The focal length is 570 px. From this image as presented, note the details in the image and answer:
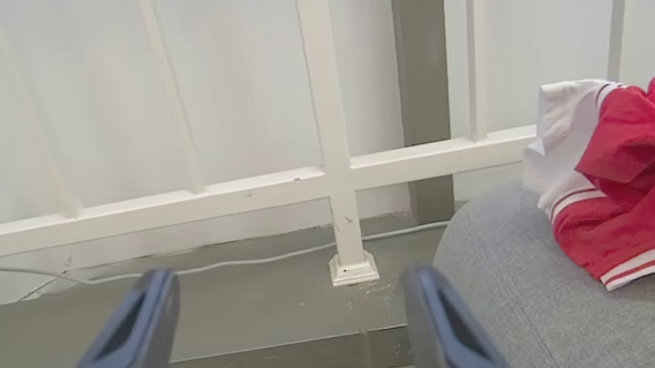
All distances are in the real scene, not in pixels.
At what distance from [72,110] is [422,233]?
672 millimetres

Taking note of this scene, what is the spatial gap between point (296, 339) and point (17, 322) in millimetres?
523

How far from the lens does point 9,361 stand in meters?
0.819

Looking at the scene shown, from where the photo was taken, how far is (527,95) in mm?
1074

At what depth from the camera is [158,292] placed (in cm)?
9.6

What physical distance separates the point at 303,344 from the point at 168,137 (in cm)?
49.0

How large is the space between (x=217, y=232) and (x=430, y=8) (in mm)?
562

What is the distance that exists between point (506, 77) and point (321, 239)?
433 millimetres

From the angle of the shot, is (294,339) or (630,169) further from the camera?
(294,339)

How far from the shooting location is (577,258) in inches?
15.82

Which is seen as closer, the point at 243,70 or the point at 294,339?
the point at 294,339

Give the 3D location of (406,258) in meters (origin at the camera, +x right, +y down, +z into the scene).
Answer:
(0.126, 0.123, 0.924)

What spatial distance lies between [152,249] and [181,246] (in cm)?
6.1

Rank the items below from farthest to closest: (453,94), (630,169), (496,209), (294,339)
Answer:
(453,94), (294,339), (496,209), (630,169)

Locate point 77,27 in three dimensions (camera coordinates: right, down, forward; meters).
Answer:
(-0.429, -0.270, 0.957)

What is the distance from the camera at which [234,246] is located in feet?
3.472

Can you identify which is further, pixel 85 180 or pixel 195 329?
pixel 85 180

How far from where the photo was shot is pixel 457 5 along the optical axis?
0.964 m

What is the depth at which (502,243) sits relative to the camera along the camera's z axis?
465mm

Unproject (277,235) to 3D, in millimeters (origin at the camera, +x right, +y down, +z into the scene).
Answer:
(-96, 99, 1065)

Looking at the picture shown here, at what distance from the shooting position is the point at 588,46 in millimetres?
1056

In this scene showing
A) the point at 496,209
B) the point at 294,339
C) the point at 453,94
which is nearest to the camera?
the point at 496,209

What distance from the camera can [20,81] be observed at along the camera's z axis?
0.736m
